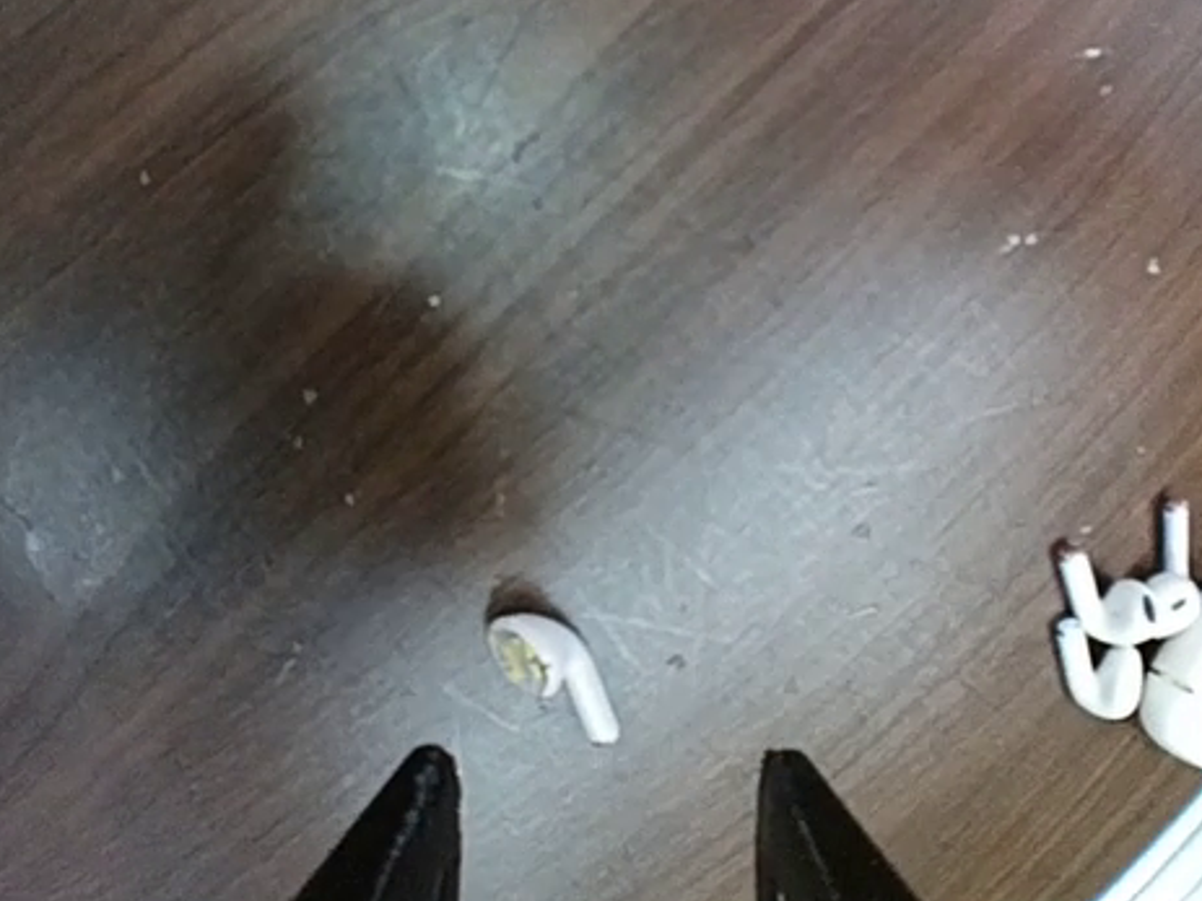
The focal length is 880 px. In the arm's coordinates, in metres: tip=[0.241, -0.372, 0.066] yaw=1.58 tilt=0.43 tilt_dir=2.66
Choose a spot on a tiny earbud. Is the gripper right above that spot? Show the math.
Tiny earbud: pixel (538, 650)
Where the gripper would land: (543, 635)
Error right in the image ≈ 0.000 m
Error up in the image ≈ -0.002 m
Image right, in the arm's axes = (cos(yaw), sin(yaw)) = (cos(1.58), sin(1.58)) = (-0.009, 1.000)
Image up, in the arm's axes = (-sin(yaw), cos(yaw)) = (-1.000, -0.009)
Move = error right × image right + error up × image up = 0.000 × (-0.009, 1.000) + (-0.002) × (-1.000, -0.009) = (0.002, 0.000) m
Goal = tip + move = (0.241, -0.372) + (0.002, 0.000) = (0.243, -0.372) m
Length of the move = √(0.002² + 0.000²) = 0.002 m
Lined up (within 0.02 m)? 0.002 < 0.02, so yes
